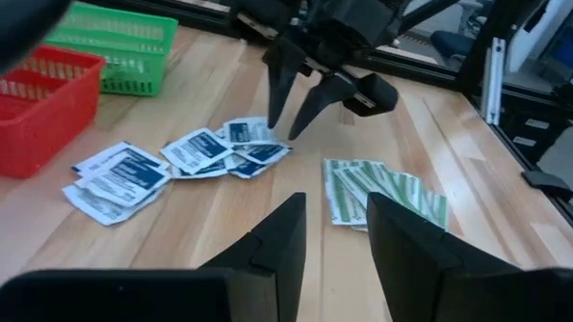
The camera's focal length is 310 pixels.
Question: How far ahead of your fingertips is the red basket at (67, 104), counting only the way the gripper faces? Reply in plain English.
Answer: Something like 13.6 centimeters.

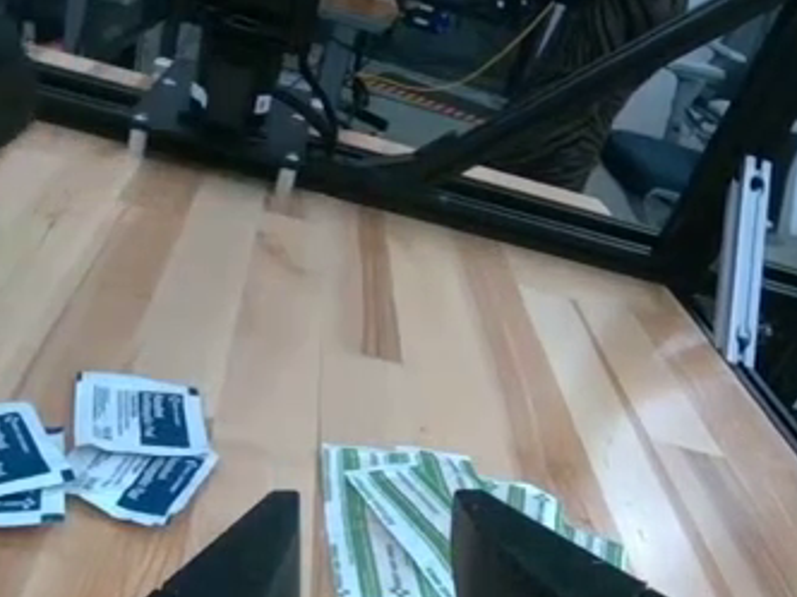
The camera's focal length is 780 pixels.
Question: How far ahead of your fingertips is the small white packet at (138, 413), counting only the way the gripper faces? Reply in plain English.
Answer: Something like 18.8 centimeters.

